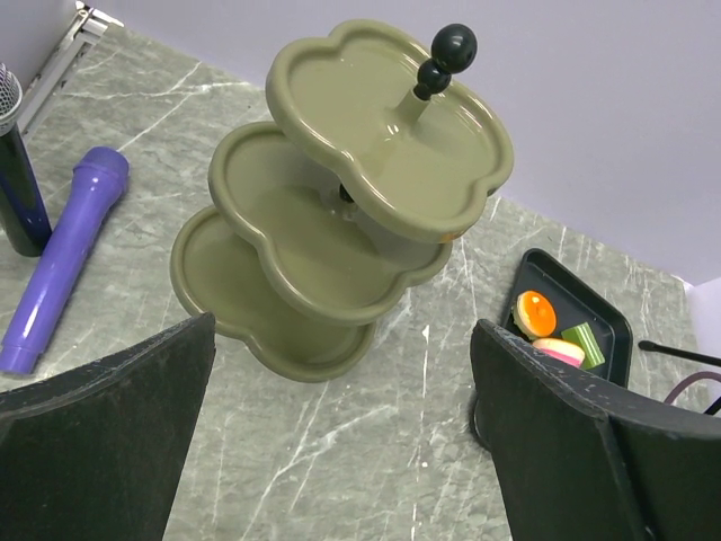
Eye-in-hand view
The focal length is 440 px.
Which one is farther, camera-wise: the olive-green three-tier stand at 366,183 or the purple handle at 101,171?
I think the purple handle.

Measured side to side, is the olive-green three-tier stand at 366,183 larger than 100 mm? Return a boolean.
True

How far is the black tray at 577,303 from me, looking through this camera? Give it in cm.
The black tray at 577,303 sits about 73.7 cm away.

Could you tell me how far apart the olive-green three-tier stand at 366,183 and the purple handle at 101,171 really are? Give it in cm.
Best guess: 31.3 cm.

